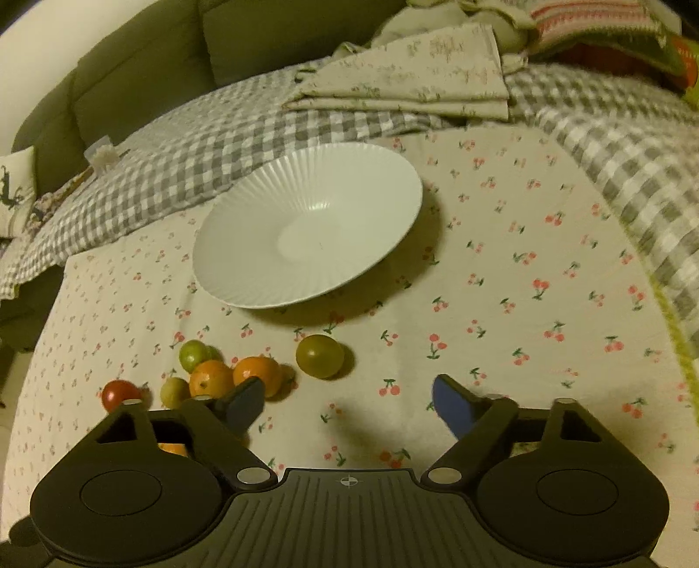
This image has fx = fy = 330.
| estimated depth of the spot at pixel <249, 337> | 0.255 metres. |
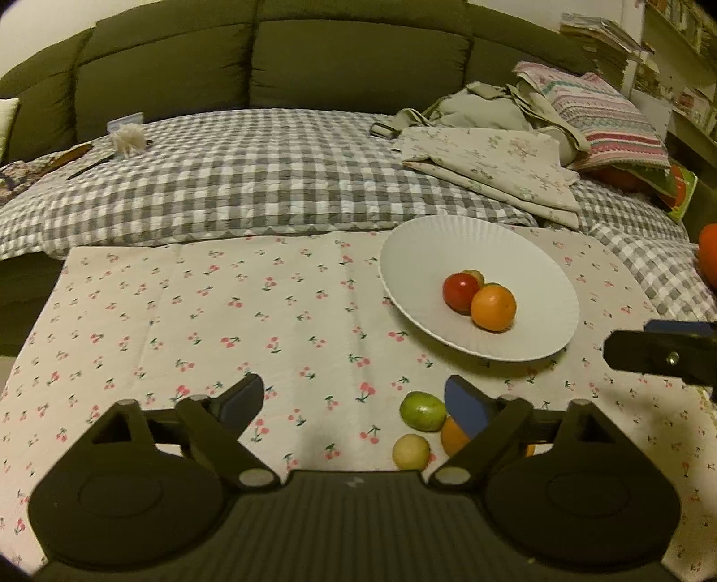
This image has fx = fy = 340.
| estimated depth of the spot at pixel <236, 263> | 0.363 metres. |
